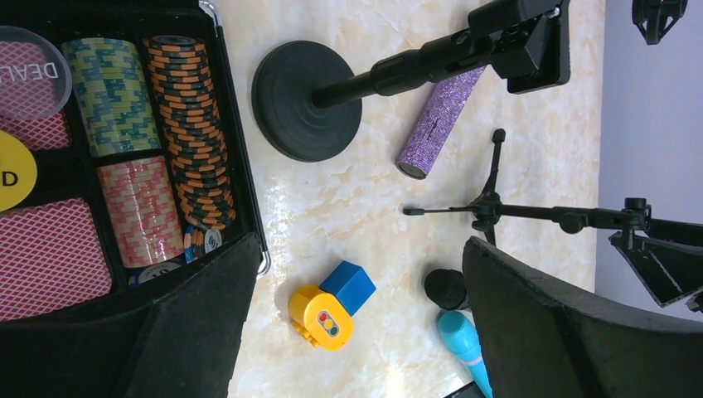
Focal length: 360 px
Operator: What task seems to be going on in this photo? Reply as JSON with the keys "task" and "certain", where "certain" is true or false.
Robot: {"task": "possibly picking up or sorting objects on a tabletop", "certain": false}
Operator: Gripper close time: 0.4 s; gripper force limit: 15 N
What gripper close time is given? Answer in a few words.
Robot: 0.4 s
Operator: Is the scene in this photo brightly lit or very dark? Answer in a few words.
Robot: Brightly lit
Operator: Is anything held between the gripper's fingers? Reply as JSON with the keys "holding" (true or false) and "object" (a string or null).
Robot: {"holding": false, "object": null}
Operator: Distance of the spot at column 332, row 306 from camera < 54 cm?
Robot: Yes.
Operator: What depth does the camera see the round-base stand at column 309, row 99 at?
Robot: ~31.8 cm.
